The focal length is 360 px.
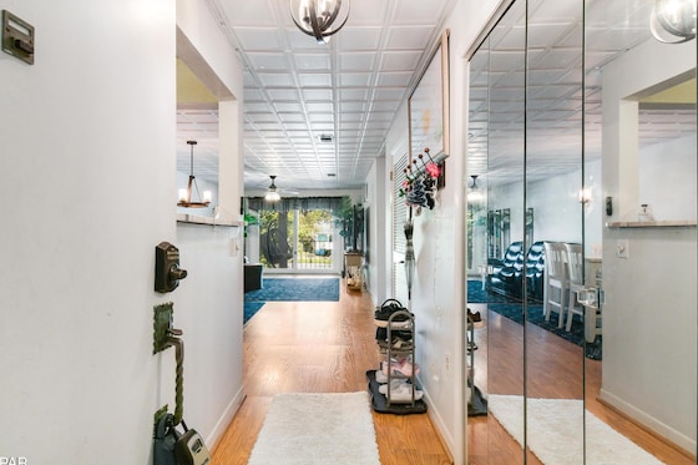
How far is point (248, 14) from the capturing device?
6.53 ft

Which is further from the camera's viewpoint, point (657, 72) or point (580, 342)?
point (580, 342)

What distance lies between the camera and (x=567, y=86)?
1190 mm

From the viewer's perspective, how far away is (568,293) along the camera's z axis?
1.18 meters

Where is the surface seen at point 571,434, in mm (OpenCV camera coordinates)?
(691, 626, 1167)

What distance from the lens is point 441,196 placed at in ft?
7.47

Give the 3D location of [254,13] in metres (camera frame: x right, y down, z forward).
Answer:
(-0.53, -1.24, 1.98)

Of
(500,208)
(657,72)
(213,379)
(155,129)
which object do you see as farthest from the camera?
(213,379)

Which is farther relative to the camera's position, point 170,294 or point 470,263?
point 470,263

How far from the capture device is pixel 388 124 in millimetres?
4159

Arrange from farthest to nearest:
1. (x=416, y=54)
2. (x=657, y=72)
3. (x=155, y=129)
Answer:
(x=416, y=54) → (x=155, y=129) → (x=657, y=72)

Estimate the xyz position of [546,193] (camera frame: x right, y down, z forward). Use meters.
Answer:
(0.71, -0.14, 1.32)

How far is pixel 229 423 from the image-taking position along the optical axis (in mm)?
2337

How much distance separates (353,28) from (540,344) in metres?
1.94

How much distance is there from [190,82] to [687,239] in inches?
122

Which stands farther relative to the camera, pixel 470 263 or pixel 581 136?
pixel 470 263

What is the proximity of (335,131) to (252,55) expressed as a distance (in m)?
1.97

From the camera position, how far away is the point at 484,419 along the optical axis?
70.4 inches

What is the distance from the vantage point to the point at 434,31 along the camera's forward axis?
2202mm

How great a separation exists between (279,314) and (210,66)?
4.22 m

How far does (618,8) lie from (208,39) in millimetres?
1873

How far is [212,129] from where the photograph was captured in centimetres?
446

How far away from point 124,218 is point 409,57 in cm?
230
